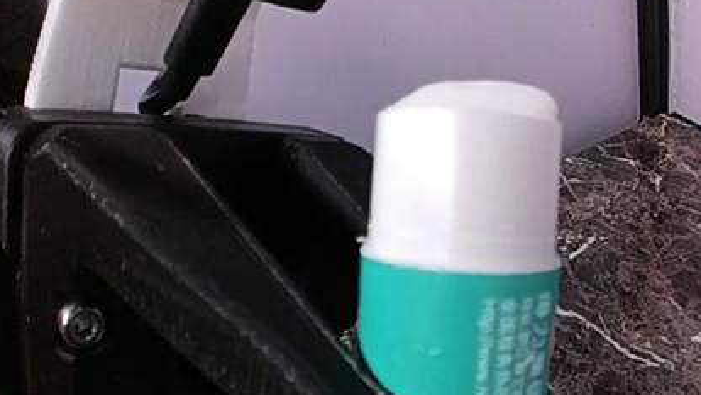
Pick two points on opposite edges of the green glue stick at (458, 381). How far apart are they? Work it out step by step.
Real size ~ 1.8 cm
Edge pixels: (382, 381), (546, 383)
Size in the image = sqrt((546 - 382)**2 + (383 - 381)**2) = 164 px
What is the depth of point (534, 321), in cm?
6.0
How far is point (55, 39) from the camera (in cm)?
8.3
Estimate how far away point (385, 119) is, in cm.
6.0
